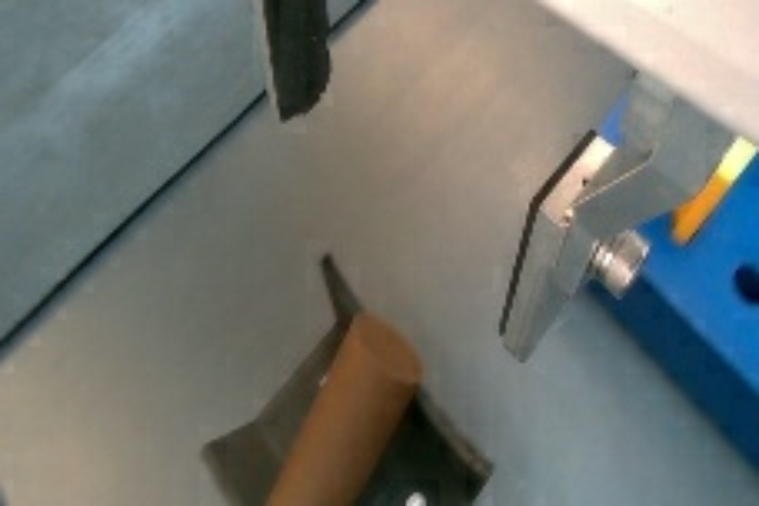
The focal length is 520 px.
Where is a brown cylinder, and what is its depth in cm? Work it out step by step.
Location: (374, 374)
Edge pixels: (305, 427), (373, 461)
Span in pixels = sqrt((373 - 305)^2 + (461 - 427)^2) = 76 px
True span: about 3.6 cm
Depth = focal length * true span / span in pixels = 520 * 3.6 / 76 = 24.6 cm
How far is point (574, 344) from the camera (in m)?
0.334
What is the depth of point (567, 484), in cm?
30.8
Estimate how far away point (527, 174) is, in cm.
37.3
